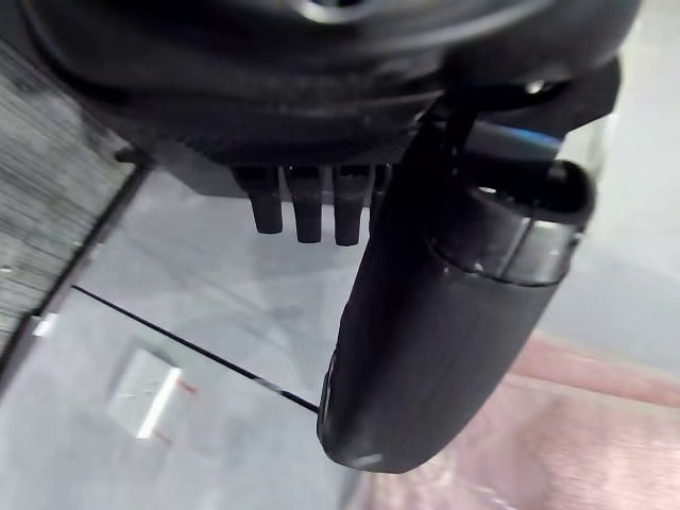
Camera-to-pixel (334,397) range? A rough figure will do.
Approx. 84 mm.
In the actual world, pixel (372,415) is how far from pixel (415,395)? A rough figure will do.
Approx. 13 mm.
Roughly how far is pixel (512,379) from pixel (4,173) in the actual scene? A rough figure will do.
Approx. 816 mm.
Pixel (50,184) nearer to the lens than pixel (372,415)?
No.
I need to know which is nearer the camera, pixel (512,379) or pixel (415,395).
Pixel (415,395).
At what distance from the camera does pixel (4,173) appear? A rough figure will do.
Approx. 543 mm.
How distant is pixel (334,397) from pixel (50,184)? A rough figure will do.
Approx. 789 mm.
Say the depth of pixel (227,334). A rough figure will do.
Approx. 379 mm.
